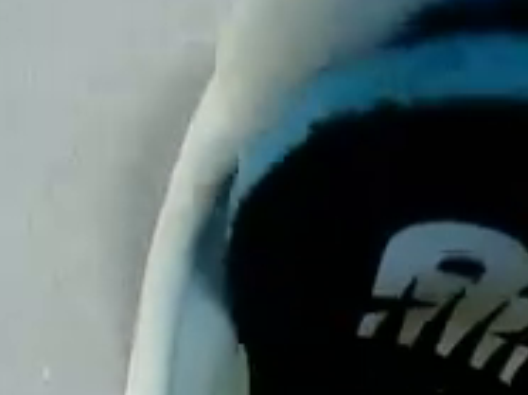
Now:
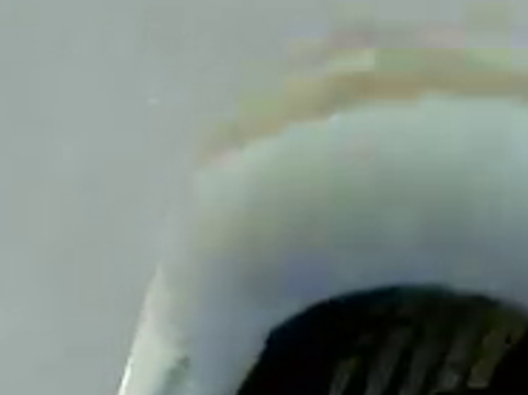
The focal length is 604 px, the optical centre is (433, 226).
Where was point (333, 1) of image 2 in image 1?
out of view
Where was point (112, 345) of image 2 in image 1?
[116, 258]
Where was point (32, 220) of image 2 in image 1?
[33, 139]
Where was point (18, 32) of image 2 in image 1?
out of view
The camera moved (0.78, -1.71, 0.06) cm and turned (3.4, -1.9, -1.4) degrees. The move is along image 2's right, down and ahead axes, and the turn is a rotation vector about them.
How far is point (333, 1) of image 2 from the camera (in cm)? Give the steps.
Match in image 1: out of view, so can't triangulate
Depth ≈ 15.3 cm
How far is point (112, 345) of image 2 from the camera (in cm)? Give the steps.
Match in image 1: (116, 258)
Lens distortion: too large to triangulate
Depth ≈ 14.3 cm
